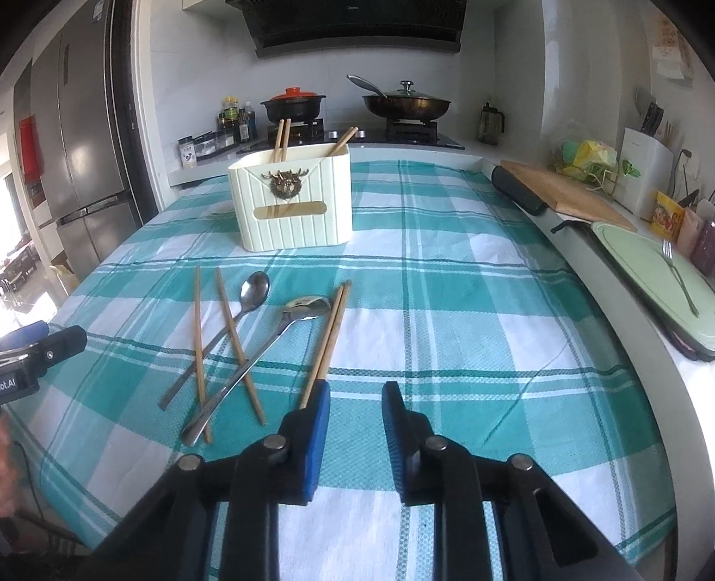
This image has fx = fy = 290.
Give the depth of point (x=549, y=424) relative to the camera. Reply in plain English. From the lens, point (x=549, y=424) is about 16.7cm away.
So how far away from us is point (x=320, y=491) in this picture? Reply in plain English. Point (x=320, y=491) appears at a camera distance of 14.3cm.
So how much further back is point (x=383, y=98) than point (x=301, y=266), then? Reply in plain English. The additional distance from the camera to point (x=383, y=98), beyond point (x=301, y=266), is 41.7cm.
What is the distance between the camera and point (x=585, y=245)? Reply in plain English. Point (x=585, y=245) has a depth from the camera of 28.1cm.
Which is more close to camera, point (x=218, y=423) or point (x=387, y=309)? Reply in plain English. Measured from the camera, the closer of point (x=218, y=423) and point (x=387, y=309) is point (x=218, y=423).
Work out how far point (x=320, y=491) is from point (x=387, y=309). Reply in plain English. distance from point (x=320, y=491) to point (x=387, y=309) is roughly 18.1cm
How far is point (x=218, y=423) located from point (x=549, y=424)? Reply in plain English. Going straight from point (x=218, y=423) to point (x=549, y=424) covers 25.9cm.
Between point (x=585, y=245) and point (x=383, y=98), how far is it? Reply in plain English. Measured in 3D, the distance from point (x=383, y=98) to point (x=585, y=245) is 76.8cm.
